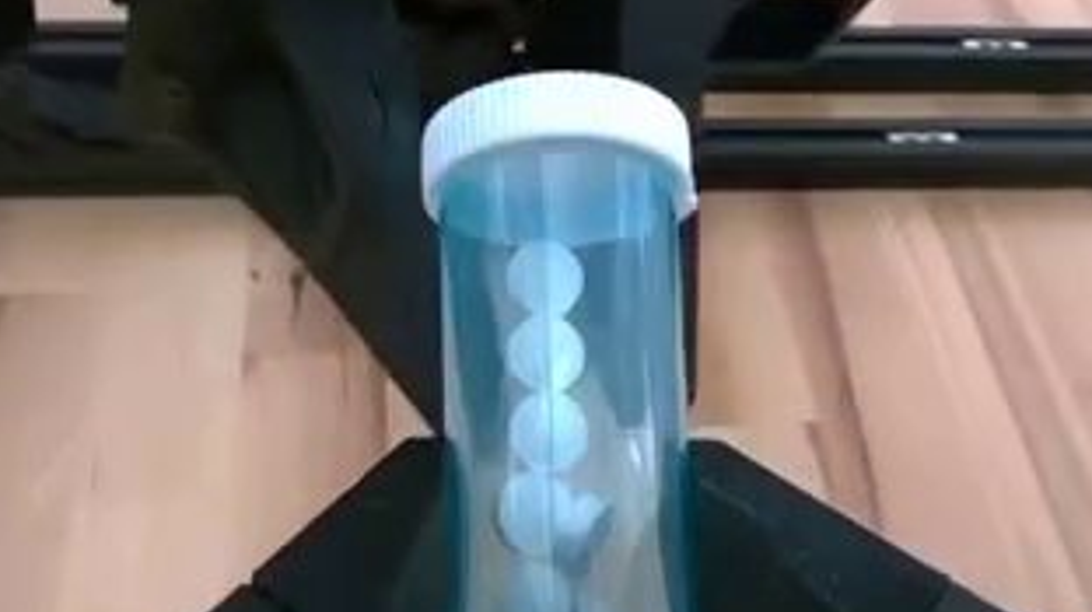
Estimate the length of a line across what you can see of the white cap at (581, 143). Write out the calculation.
True span ≈ 2.4 cm
Opposite edges: (425, 143), (687, 143)
Span in pixels = 687 − 425 = 262 px
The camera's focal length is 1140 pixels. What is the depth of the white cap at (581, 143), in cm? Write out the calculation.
Depth = focal length × true span ÷ span in pixels = 1140 × 2.4 ÷ 262 = 10.4 cm
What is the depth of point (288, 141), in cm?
16.1
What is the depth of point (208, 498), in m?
0.338
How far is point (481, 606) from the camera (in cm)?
9.5
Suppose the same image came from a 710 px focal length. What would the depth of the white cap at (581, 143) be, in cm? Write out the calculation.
Depth = focal length × true span ÷ span in pixels = 710 × 2.4 ÷ 262 = 6.5 cm
